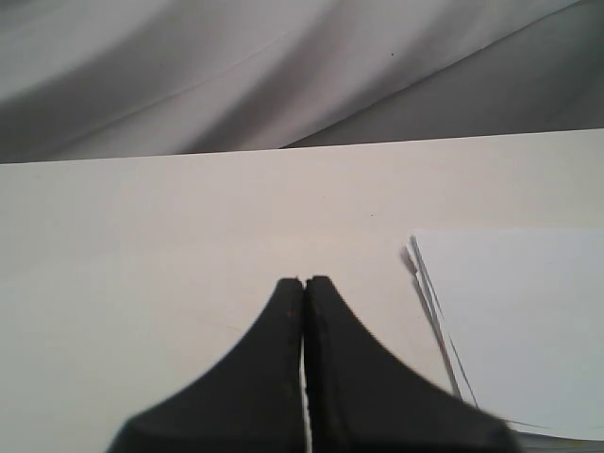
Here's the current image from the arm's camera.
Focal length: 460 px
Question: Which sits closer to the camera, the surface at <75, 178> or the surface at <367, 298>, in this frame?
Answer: the surface at <367, 298>

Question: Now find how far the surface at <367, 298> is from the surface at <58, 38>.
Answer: 74.7 cm

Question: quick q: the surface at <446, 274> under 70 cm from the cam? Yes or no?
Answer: yes

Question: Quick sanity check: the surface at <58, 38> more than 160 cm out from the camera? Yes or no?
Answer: no

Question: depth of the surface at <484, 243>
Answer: 44.9 cm

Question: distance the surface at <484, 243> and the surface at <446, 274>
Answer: 6.7 cm

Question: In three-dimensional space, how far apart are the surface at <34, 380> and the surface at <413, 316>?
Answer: 28.7 cm

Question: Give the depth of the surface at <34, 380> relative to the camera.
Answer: 34.1 cm

